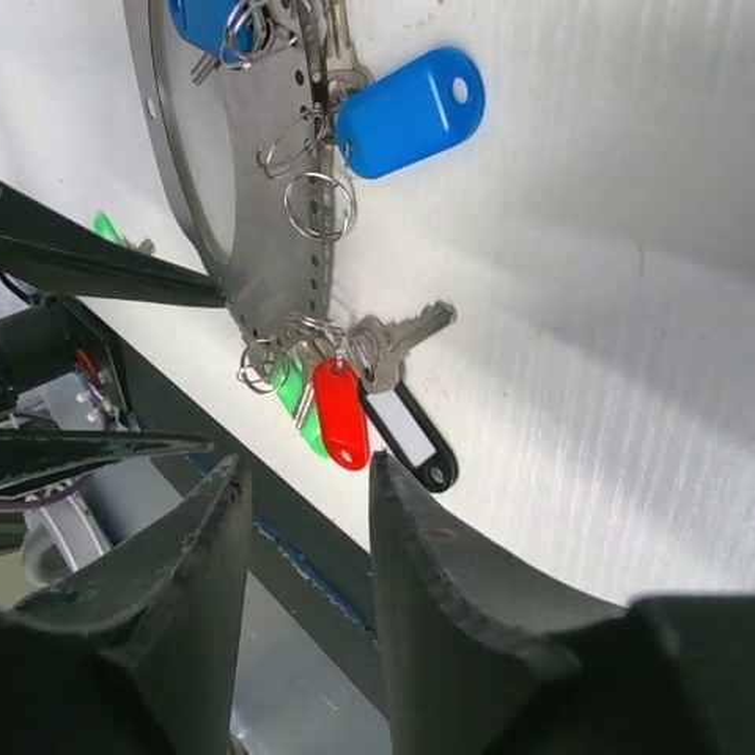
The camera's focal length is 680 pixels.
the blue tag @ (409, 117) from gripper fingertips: 88 millimeters.
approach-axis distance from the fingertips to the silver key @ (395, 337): 66 millimeters.
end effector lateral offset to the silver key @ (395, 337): Right by 26 millimeters.
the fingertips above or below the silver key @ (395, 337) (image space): Below.
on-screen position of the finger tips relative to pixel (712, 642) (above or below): Above.
